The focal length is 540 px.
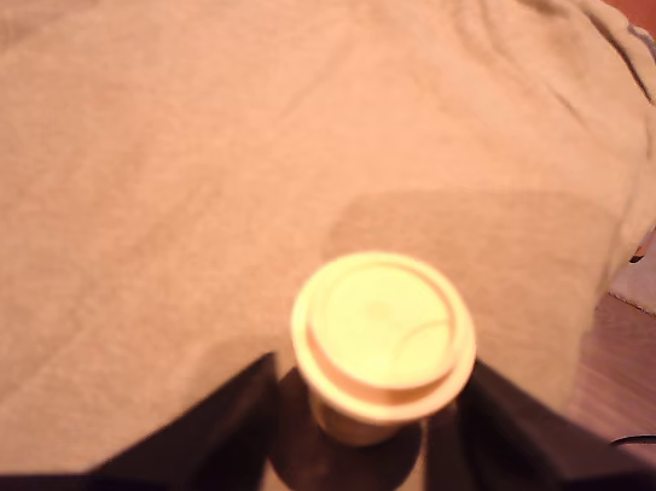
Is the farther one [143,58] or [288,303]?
[143,58]

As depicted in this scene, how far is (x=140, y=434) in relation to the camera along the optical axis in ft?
0.409

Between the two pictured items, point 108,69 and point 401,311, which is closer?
point 401,311

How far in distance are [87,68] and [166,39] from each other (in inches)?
1.23

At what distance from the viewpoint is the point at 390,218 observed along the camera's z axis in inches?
6.70

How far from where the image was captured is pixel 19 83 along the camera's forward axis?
18.4cm

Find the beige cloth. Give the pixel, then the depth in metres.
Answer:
(168, 194), 0.165 metres

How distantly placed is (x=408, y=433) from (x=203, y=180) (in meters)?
0.096

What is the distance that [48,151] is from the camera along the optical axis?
169 millimetres

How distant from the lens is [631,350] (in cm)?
104.7

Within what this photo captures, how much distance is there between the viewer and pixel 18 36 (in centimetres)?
19.7

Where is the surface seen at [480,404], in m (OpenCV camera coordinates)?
(0.029, 0.030, 0.103)

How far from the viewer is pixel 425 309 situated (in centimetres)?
10.4

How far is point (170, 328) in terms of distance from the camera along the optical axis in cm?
14.1

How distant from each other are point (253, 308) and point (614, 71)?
18.1 cm

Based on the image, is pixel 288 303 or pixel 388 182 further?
pixel 388 182

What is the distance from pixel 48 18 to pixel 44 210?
91 mm

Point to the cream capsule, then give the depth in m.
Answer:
(383,340), 0.099 m

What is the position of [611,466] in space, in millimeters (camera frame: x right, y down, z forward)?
(39, 31, 75)
